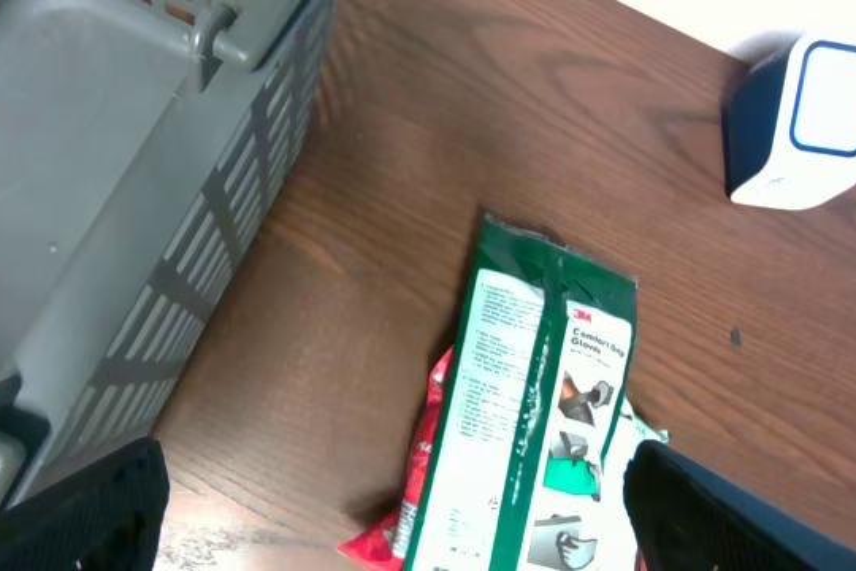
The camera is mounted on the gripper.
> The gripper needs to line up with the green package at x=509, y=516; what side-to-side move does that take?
right: 76 millimeters
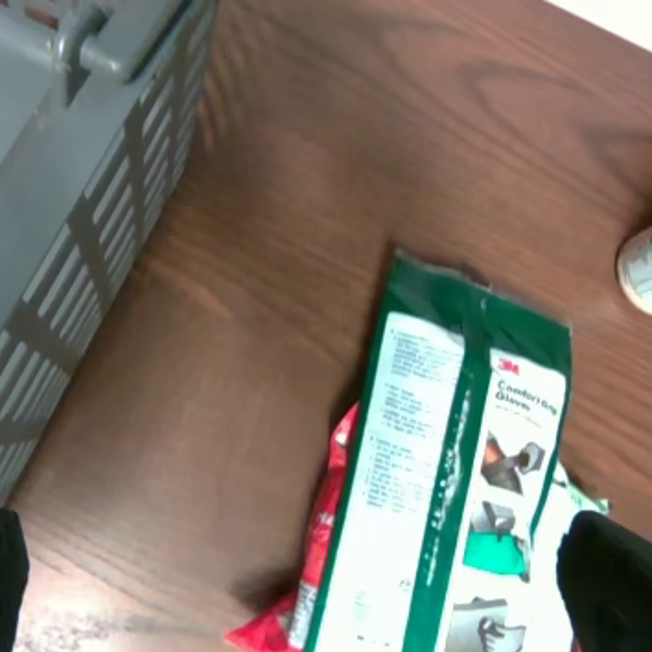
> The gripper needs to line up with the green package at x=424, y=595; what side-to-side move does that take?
right: 77 millimeters
